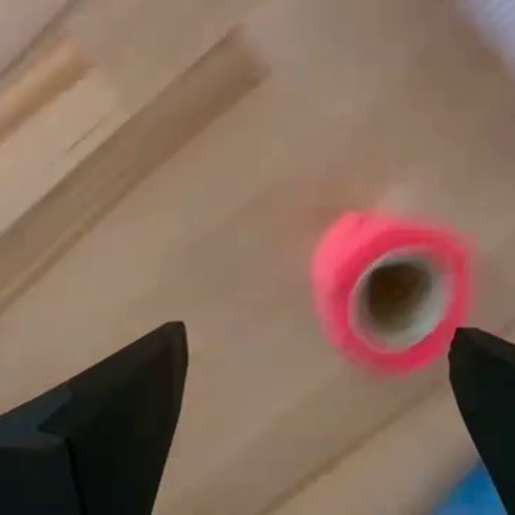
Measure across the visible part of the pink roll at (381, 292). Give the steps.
Physical span ≈ 6.2 cm
Opposite edges: (312, 277), (464, 312)
Apparent span = sqrt((464 - 312)^2 + (312 - 277)^2) = 156 px
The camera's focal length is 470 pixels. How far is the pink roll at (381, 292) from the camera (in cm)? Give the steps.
Distance from the camera = focal length * physical span / apparent span = 470 * 6.2 / 156 = 18.7 cm
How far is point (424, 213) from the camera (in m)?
0.184
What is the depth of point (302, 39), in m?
0.176
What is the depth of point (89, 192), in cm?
18.4
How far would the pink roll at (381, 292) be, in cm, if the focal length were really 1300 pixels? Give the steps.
Distance from the camera = focal length * physical span / apparent span = 1300 * 6.2 / 156 = 51.7 cm
